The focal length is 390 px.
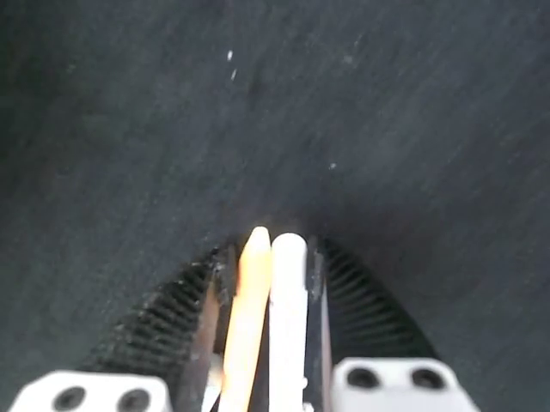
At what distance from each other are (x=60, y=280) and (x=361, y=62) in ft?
0.380

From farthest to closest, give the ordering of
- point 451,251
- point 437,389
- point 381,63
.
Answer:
point 451,251 → point 381,63 → point 437,389

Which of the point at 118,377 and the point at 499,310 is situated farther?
the point at 499,310

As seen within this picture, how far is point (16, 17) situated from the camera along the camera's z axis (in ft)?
0.322

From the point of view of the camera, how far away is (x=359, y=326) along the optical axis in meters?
0.092

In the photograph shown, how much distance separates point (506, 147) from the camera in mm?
114

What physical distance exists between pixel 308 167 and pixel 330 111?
17 mm

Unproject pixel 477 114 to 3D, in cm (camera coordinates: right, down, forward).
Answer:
(5.8, -2.4, 11.0)

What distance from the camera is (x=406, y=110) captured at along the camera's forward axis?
11.0 centimetres

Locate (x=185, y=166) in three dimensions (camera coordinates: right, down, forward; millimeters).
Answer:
(-25, -10, 115)

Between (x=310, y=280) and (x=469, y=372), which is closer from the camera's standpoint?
(x=310, y=280)

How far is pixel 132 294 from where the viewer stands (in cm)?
13.3

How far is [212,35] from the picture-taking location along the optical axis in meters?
0.101

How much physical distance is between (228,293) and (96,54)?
0.076 meters

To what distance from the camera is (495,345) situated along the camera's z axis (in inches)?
5.71

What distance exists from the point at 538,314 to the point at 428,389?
3.54 inches

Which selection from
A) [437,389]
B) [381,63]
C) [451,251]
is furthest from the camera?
[451,251]

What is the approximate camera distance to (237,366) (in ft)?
0.430

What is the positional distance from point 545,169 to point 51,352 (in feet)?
0.578

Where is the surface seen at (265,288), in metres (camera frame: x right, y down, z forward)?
(-0.002, 0.028, 0.124)

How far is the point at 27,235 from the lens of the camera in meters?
0.122

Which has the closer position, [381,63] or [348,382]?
[348,382]
